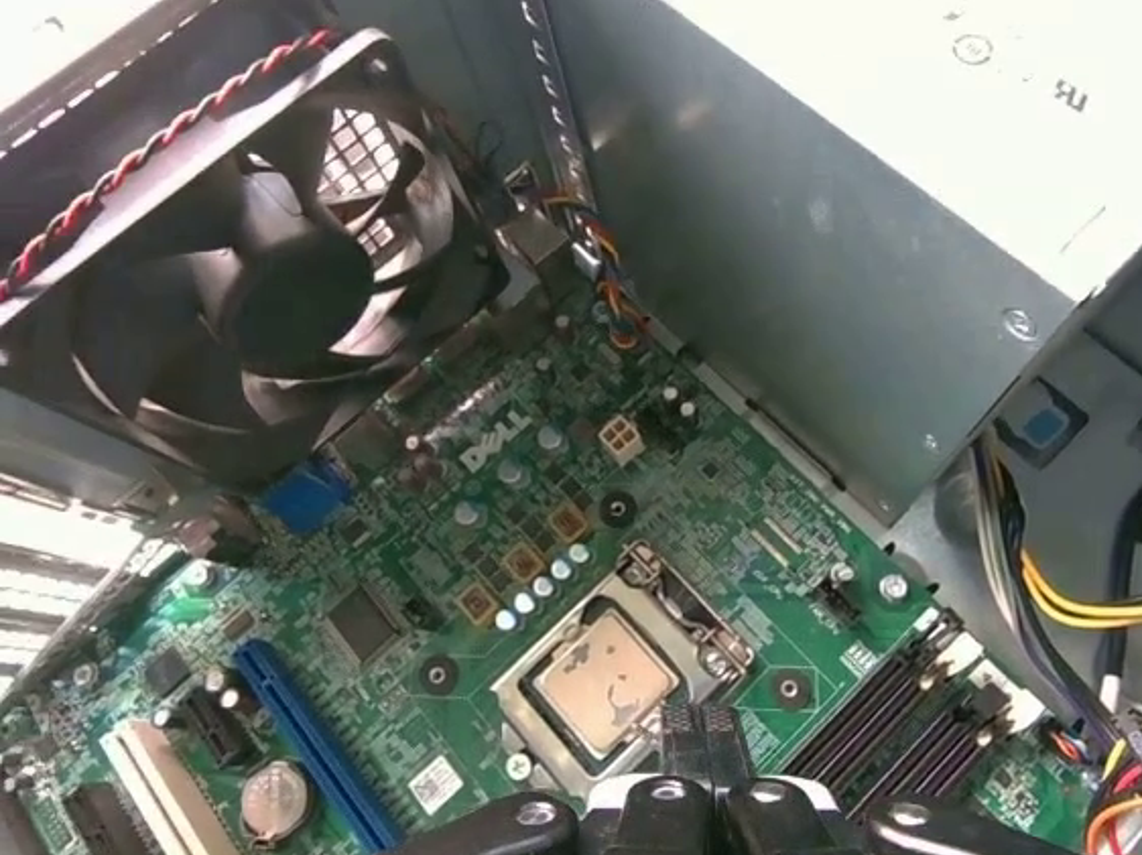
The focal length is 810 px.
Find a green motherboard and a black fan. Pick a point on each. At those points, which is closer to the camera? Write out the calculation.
Green motherboard: at (535, 464), depth: about 26.7 cm
Black fan: at (255, 311), depth: about 17.4 cm
Depths: 17.4 < 26.7
Closer: black fan
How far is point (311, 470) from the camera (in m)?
0.256
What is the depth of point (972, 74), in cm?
13.0
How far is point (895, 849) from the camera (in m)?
0.092
